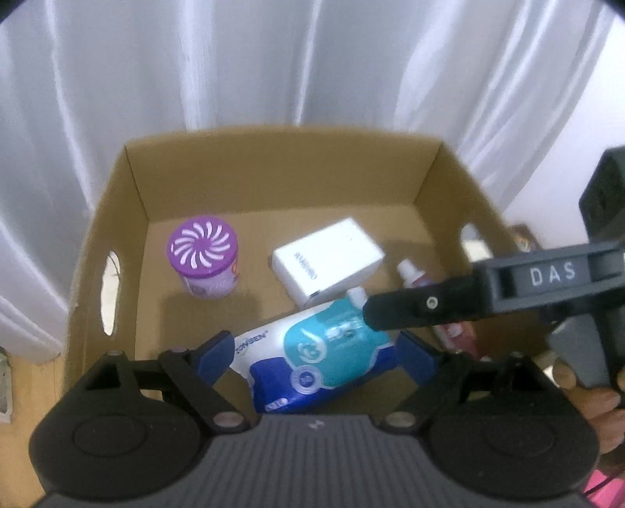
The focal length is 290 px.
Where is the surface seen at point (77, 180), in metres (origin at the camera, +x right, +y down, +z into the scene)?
(-0.398, -0.145, 0.359)

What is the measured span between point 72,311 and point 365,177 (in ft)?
1.24

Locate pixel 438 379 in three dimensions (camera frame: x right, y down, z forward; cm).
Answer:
(3.8, 3.4, 7.8)

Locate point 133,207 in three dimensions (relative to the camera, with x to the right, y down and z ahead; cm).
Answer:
(-22.0, -7.2, 30.4)

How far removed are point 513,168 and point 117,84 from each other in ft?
3.04

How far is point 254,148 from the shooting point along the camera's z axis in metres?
0.34

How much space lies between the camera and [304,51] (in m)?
0.33

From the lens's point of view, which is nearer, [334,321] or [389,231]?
[334,321]

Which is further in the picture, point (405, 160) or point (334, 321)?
point (405, 160)

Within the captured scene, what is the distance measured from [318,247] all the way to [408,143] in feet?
0.63

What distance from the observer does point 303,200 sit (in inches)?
16.31

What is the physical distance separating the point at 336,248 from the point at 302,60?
0.28 meters

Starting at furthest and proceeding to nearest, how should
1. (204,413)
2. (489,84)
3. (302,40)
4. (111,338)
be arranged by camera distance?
(489,84)
(302,40)
(111,338)
(204,413)

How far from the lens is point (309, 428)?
0.190ft

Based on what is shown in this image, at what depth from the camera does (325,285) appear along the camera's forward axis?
0.29 metres

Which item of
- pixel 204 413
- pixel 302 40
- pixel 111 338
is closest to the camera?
pixel 204 413

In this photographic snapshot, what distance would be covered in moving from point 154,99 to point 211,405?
0.41 meters

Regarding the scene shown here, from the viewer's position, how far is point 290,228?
0.40 meters

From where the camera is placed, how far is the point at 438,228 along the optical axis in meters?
0.38

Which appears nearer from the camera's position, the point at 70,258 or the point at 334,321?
the point at 334,321

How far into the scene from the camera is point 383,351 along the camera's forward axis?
22.7cm

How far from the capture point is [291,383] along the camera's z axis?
0.663 ft

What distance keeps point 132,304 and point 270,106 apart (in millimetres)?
329
